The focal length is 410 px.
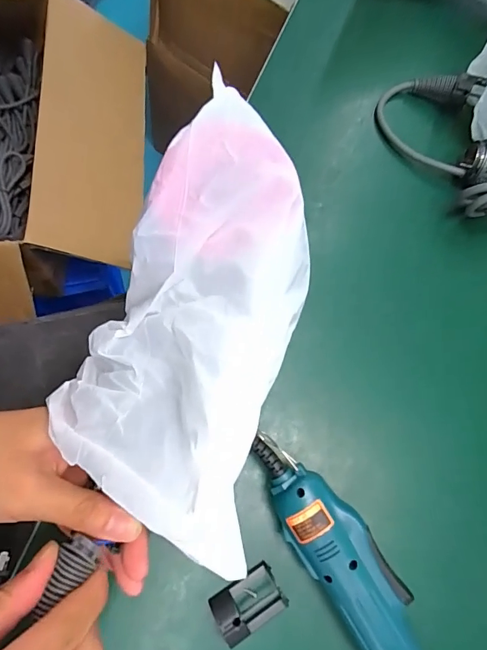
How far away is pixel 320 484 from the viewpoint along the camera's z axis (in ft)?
0.882

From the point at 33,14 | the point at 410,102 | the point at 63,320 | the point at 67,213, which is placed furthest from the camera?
the point at 67,213

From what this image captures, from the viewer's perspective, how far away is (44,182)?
3.616 feet

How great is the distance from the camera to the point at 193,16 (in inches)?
32.04

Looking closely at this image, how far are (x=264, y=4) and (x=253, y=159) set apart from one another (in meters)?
0.664

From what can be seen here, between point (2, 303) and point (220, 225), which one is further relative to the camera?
point (2, 303)

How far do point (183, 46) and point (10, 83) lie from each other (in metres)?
0.378

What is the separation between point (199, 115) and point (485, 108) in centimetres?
29.0

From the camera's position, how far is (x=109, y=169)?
42.82 inches

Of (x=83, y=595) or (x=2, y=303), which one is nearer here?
(x=83, y=595)

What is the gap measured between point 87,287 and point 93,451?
2.130ft

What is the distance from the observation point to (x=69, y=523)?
8.63 inches

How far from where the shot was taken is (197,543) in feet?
0.556

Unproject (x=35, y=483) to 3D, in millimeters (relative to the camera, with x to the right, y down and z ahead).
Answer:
(-105, 80, 210)

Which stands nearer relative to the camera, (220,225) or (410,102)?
(220,225)

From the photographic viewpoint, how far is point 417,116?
412 millimetres

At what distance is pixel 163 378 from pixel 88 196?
1.085 metres

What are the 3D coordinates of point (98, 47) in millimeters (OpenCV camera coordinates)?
(-289, -551, 825)

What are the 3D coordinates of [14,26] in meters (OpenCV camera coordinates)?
(-0.396, -0.515, 0.717)

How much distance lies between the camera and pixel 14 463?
21.2 centimetres

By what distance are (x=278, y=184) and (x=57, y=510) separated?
0.670 feet

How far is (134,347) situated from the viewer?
0.223m

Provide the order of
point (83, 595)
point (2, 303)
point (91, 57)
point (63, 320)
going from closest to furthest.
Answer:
point (83, 595), point (63, 320), point (2, 303), point (91, 57)
